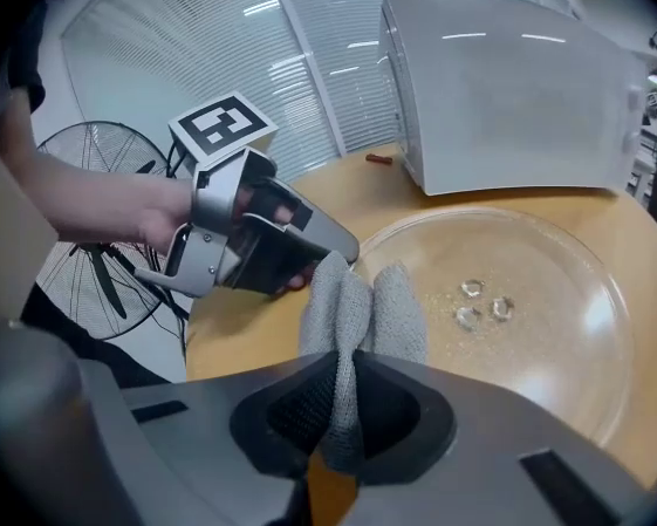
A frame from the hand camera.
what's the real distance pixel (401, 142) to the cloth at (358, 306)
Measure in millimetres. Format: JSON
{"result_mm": 331}
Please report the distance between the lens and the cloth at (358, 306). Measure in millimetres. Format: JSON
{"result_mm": 108}
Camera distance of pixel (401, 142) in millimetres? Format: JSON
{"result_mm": 280}
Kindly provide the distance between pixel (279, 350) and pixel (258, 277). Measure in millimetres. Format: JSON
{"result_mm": 73}
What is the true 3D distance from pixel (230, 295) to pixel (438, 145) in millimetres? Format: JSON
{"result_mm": 327}
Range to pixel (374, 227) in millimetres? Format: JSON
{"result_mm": 227}
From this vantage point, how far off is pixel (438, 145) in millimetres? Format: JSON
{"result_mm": 156}
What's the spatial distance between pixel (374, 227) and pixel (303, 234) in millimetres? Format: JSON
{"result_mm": 123}
